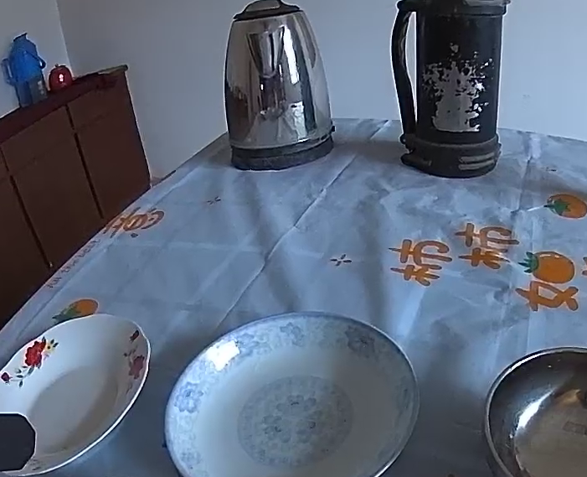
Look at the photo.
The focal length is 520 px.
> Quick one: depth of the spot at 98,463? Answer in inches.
I'd say 13.6 inches.
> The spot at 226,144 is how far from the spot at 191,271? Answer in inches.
approx 15.5 inches
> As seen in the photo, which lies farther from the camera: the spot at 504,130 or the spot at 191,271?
It's the spot at 504,130.
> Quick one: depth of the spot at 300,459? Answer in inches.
Looks like 12.3 inches.
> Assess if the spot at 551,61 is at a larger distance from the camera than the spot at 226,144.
Yes
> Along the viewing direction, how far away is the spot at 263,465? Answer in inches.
Maybe 12.4 inches.
